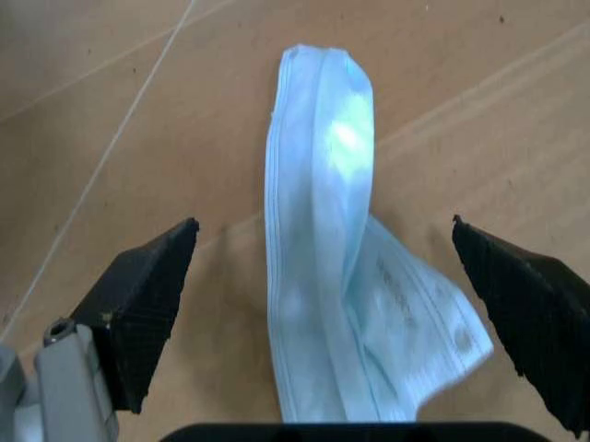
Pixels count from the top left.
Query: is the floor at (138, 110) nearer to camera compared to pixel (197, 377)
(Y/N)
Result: N.
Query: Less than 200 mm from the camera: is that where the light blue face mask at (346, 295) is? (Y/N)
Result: Y.
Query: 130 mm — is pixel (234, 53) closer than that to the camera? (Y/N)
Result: N.
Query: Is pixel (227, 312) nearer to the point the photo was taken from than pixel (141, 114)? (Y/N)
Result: Y.
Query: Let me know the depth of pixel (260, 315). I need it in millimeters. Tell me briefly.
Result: Depth: 151 mm.
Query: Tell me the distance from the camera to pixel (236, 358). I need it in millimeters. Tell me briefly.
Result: About 145 mm from the camera.
